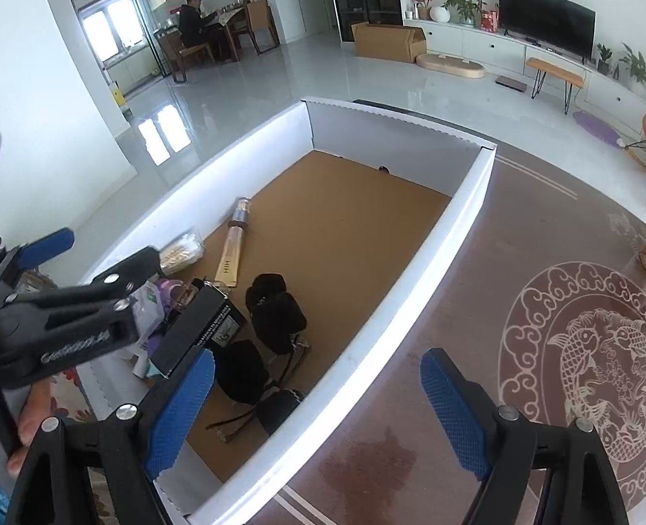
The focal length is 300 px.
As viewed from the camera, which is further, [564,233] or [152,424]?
[564,233]

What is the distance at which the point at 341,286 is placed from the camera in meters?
0.33

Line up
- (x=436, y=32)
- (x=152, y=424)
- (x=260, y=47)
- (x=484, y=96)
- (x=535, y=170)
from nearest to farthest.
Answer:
1. (x=152, y=424)
2. (x=535, y=170)
3. (x=484, y=96)
4. (x=436, y=32)
5. (x=260, y=47)

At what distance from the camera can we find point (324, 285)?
338 mm

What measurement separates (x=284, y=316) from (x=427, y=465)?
19.3cm

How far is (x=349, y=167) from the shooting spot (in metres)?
0.46

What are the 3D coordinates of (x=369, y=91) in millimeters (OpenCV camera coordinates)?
(339, -1221, 1867)

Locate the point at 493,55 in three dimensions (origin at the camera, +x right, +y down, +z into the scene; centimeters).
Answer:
(145.3, -176.5, 176.6)

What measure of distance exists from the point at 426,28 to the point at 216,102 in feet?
6.72

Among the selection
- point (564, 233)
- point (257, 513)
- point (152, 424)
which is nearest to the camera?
point (152, 424)

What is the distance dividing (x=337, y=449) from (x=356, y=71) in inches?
104.90

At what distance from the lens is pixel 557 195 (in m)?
0.36

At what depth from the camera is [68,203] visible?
136.6 centimetres

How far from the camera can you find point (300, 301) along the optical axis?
329mm

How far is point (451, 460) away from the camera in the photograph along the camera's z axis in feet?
0.66

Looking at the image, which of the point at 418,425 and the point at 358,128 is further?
the point at 358,128

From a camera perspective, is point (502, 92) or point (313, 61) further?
point (313, 61)

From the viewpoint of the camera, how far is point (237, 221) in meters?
0.41

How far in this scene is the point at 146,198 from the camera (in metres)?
1.53

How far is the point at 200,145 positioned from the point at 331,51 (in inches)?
78.51

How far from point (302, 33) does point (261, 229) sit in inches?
163.76

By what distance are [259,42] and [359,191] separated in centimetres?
393.4

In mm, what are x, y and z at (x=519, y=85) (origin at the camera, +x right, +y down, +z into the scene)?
(1607, -1451, 1728)
